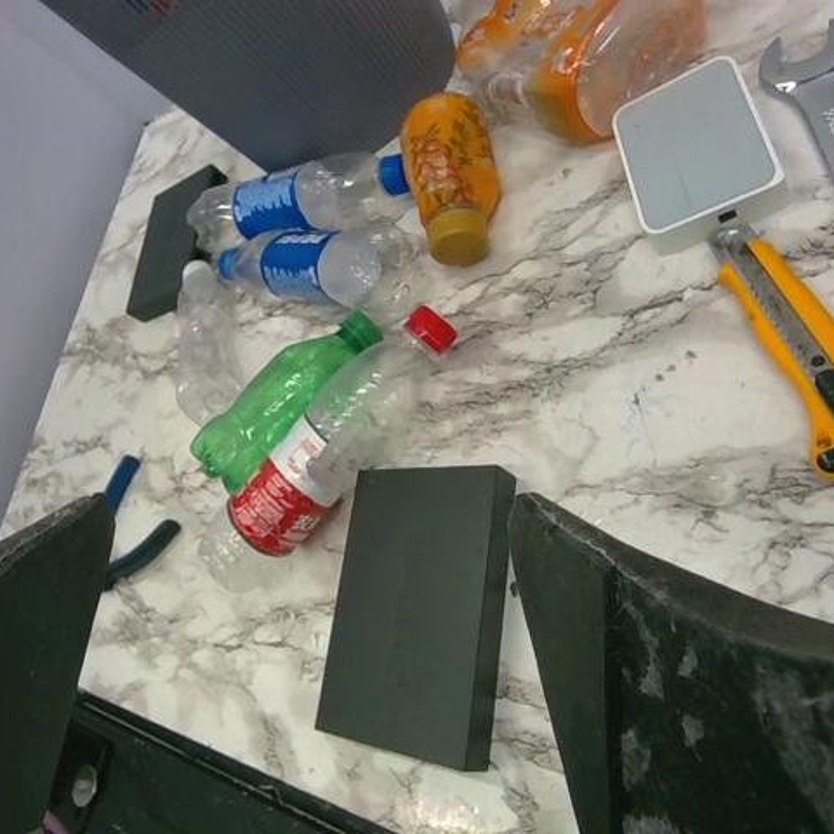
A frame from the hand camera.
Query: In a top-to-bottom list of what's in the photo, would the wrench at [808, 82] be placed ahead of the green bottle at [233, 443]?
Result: Yes
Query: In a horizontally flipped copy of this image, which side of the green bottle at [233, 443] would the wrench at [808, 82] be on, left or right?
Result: Left
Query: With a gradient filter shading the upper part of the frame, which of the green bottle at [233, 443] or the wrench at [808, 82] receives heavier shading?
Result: The wrench
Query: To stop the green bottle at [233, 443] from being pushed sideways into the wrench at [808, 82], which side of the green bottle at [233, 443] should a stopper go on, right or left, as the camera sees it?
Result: Right
